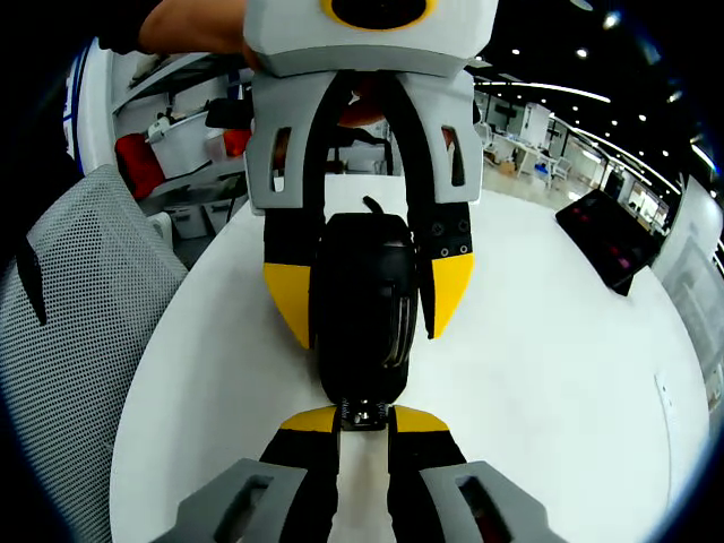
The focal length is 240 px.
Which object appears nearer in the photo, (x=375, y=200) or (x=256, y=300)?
(x=256, y=300)

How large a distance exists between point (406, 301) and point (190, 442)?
0.160 metres

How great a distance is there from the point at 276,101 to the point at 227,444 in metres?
0.181

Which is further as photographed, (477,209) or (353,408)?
(477,209)

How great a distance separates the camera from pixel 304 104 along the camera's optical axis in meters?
0.072

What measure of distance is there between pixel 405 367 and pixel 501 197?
0.429 m

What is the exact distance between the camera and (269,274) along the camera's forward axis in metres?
0.102

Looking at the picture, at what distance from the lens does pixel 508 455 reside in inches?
4.02

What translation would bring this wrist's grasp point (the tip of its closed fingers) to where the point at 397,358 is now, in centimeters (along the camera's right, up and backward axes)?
(1.1, 3.0, 2.0)

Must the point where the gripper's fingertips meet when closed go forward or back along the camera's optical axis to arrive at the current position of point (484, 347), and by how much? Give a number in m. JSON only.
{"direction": "forward", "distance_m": 0.036}

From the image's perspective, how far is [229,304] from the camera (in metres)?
0.186

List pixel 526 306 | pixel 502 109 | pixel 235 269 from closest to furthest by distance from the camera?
pixel 526 306 → pixel 235 269 → pixel 502 109

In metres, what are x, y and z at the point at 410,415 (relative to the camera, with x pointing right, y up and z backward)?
(0.020, -0.055, -0.091)

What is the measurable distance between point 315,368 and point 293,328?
4.8cm

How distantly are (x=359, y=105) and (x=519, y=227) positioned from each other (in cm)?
31.8

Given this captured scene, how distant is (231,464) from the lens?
97 millimetres

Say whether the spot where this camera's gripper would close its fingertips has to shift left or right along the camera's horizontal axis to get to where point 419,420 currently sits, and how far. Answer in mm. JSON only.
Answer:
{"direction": "right", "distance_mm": 19}

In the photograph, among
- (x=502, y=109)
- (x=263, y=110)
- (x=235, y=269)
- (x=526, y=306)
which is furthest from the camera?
(x=502, y=109)

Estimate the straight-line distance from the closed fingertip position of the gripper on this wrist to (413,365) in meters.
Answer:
0.041

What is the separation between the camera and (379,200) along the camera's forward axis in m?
0.345

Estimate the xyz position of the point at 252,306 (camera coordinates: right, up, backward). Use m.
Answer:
(-0.094, -0.015, -0.186)

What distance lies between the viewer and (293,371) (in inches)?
5.83

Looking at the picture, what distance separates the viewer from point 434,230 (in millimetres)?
100

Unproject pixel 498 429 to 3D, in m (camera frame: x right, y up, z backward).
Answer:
(0.086, -0.090, -0.116)

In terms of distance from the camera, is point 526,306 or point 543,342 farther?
point 526,306

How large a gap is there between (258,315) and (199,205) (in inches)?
57.87

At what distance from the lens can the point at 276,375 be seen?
145 mm
